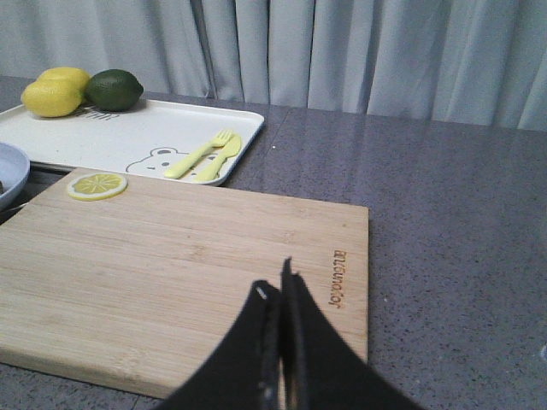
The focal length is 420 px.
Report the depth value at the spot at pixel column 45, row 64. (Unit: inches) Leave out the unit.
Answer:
33.2
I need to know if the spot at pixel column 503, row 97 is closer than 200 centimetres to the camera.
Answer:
Yes.
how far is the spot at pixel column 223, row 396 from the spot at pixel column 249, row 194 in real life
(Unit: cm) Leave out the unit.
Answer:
38.4
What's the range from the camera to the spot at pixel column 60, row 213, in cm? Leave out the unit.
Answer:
40.0
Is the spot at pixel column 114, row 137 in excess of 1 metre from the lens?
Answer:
No.
